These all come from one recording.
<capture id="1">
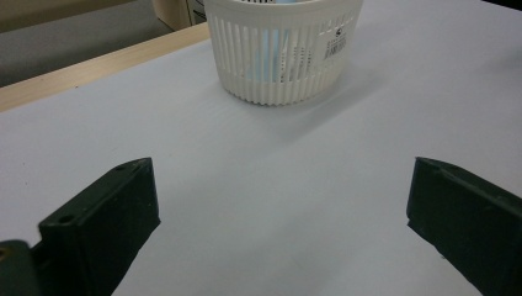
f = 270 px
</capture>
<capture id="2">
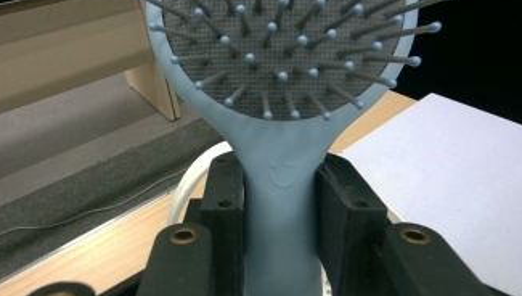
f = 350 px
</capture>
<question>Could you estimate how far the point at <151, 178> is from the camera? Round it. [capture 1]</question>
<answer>0.09 m</answer>
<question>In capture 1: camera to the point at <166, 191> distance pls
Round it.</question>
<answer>0.20 m</answer>
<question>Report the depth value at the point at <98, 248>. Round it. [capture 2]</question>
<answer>0.35 m</answer>
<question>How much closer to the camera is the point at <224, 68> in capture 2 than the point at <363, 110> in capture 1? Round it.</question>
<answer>0.18 m</answer>
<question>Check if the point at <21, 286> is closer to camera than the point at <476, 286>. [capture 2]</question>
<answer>no</answer>
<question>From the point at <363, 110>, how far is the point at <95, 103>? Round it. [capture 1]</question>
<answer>0.28 m</answer>
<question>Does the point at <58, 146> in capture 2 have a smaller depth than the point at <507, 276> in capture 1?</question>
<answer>no</answer>
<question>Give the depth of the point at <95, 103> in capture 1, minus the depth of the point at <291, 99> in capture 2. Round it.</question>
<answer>0.19 m</answer>
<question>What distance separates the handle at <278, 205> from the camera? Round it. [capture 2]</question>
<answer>0.09 m</answer>
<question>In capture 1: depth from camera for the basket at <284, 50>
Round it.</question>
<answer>0.22 m</answer>
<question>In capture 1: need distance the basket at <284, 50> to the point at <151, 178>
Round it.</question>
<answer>0.17 m</answer>
